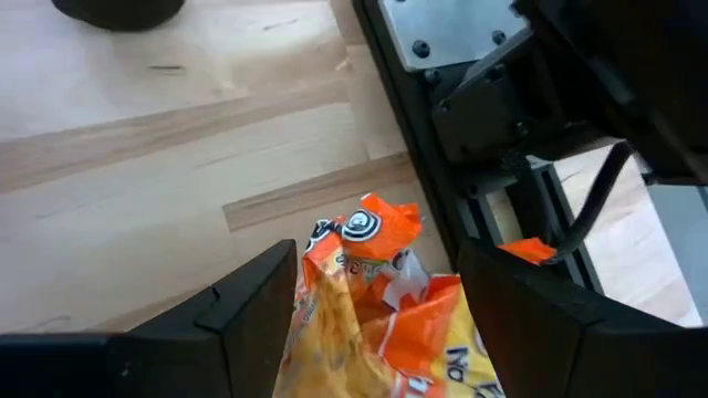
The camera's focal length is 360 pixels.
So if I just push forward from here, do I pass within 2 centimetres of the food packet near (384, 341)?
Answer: no
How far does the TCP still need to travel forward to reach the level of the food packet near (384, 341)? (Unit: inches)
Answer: 0.6 inches forward.
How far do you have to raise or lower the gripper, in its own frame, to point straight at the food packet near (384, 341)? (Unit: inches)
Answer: 1.8 inches down.
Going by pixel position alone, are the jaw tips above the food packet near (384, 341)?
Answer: Yes.
